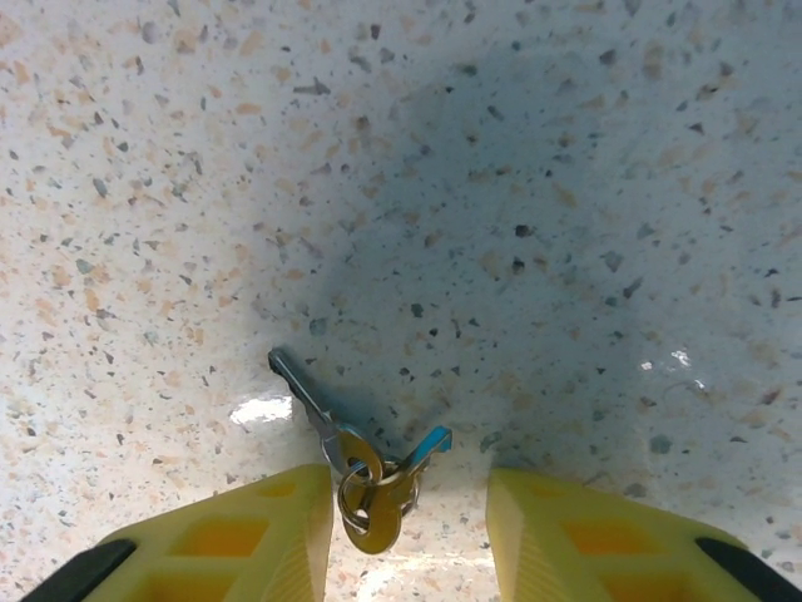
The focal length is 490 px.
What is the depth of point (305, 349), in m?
0.088
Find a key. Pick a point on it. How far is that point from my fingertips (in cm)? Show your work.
Where the fingertips would meet: at (410, 488), depth ≈ 9.3 cm
Key: at (346, 448), depth ≈ 8.9 cm
Ahead = object depth − fingertip depth = 8.9 − 9.3 = -0.4 cm
Right of the fingertips ≈ -1.2 cm
Down from the fingertips ≈ -0.9 cm
Distance = √(ahead² + right² + down²) = √((-0.4)² + (-1.2)² + (-0.9)²) = 1.6 cm
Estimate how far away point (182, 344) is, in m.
0.092
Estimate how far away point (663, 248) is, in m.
0.072
